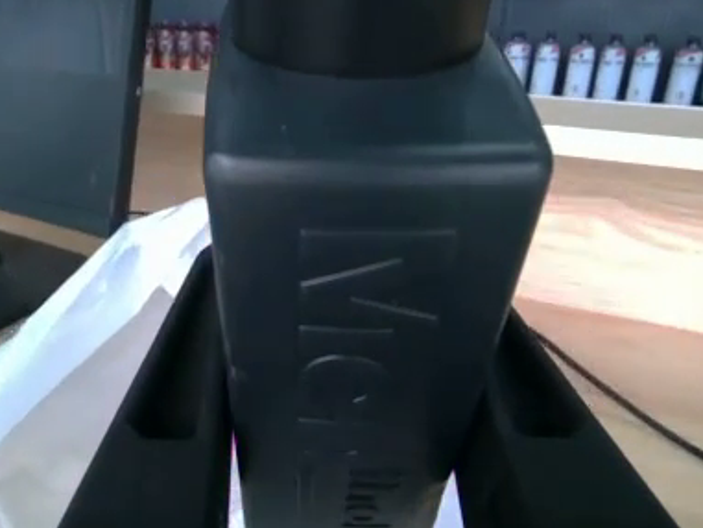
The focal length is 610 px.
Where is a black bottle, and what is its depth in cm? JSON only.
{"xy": [377, 161], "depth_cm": 5.6}
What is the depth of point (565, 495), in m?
0.071
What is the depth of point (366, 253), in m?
0.062
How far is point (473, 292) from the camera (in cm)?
6.6
